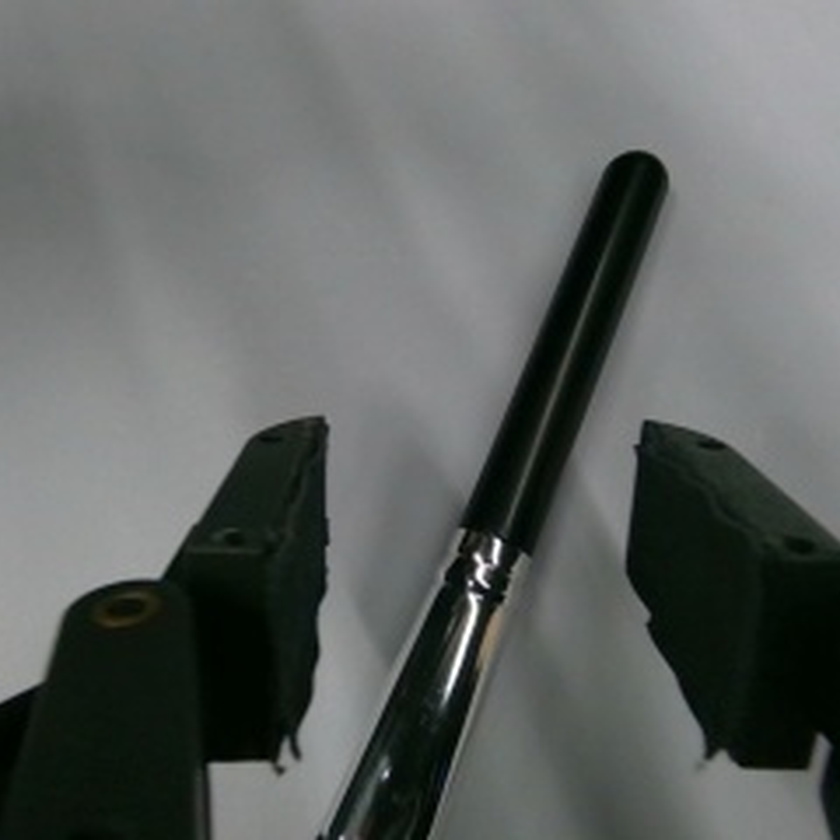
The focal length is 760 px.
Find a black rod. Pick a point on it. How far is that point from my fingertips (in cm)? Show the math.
Where the fingertips would meet: pixel (465, 464), depth ~ 11.2 cm
Black rod: pixel (537, 428), depth ~ 12.0 cm
Forward = object depth - fingertip depth = 12.0 - 11.2 = 0.8 cm
Right of the fingertips ~ 1.2 cm
Down from the fingertips ~ -0.5 cm
Straight-line distance = sqrt(forward**2 + right**2 + down**2) = sqrt(0.8**2 + 1.2**2 + (-0.5)**2) = 1.5 cm
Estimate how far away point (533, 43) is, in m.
0.158
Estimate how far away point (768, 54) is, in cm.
15.0
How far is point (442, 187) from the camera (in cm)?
14.9
